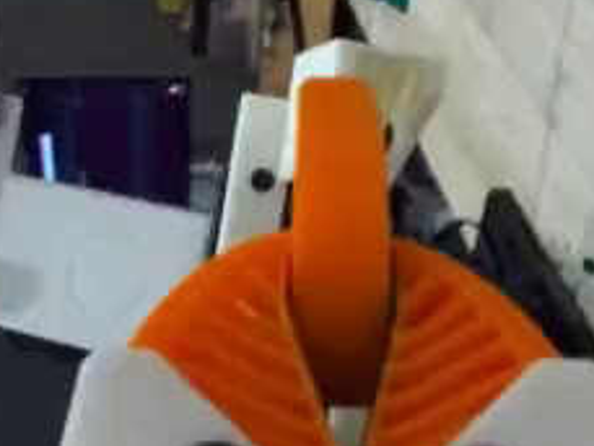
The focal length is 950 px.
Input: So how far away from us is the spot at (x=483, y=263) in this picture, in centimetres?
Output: It's roughly 57.8 centimetres from the lens.
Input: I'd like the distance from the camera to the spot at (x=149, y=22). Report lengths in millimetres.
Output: Close to 4030 millimetres.
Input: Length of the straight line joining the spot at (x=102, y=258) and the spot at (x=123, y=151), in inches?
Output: Just about 82.6 inches.
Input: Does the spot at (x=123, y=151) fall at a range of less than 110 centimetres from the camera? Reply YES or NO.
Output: NO
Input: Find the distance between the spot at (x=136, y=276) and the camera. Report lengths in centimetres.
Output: Looks like 33.3 centimetres.
